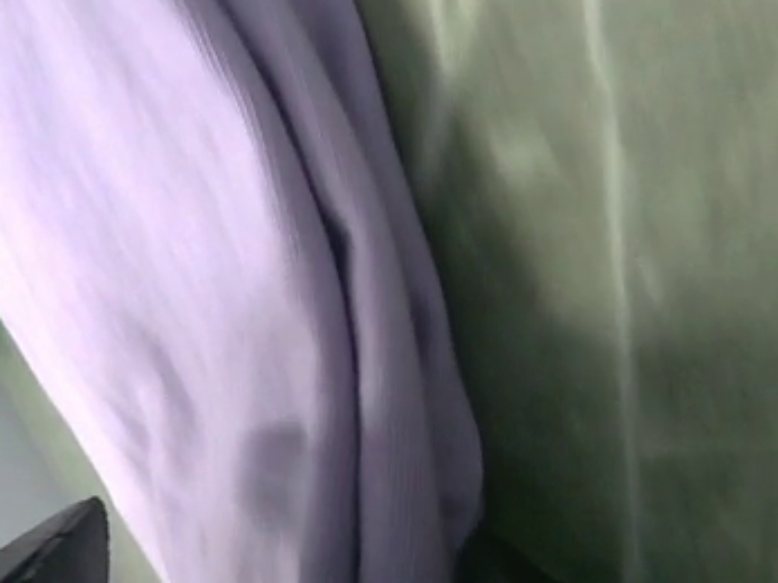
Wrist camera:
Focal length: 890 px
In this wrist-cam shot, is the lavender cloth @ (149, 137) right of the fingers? nope
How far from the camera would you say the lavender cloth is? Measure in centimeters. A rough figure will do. 13 cm
